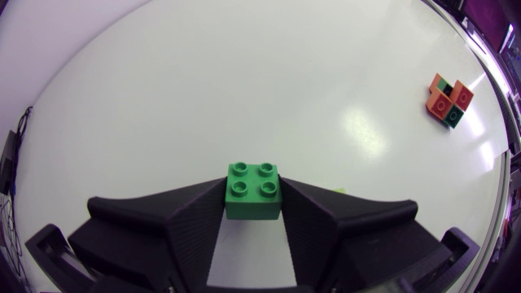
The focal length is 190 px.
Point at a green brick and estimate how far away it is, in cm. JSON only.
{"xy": [253, 189], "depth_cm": 10.0}
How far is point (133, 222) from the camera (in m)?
0.036
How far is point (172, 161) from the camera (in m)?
0.157
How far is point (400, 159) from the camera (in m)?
0.143
